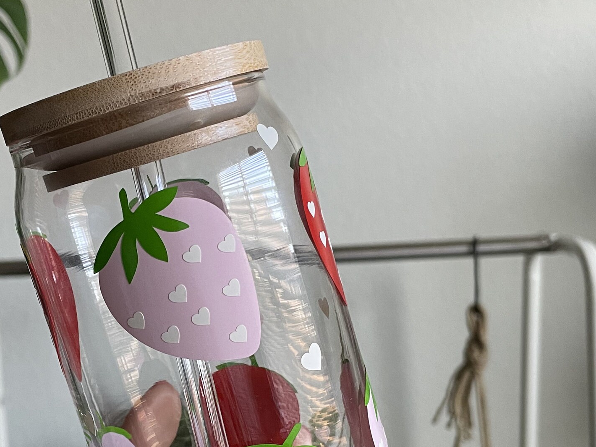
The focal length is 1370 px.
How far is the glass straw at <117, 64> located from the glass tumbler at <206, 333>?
approximately 8.1 cm

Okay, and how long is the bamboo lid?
approximately 6.3 cm

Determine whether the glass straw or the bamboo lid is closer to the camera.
the bamboo lid

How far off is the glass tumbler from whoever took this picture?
approximately 32.2 cm

